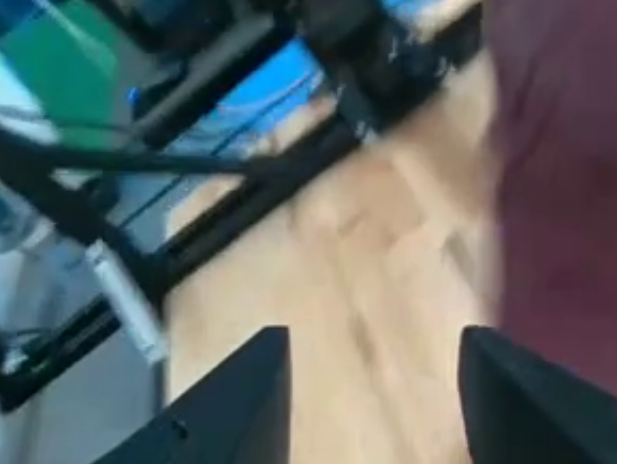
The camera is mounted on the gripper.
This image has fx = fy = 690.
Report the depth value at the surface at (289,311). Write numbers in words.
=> Sixty-seven centimetres
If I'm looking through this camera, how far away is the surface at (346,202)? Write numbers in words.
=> Seventy-two centimetres
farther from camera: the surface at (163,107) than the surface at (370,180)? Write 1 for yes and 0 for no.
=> 1
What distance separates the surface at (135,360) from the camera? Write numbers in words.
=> Seventy-nine centimetres
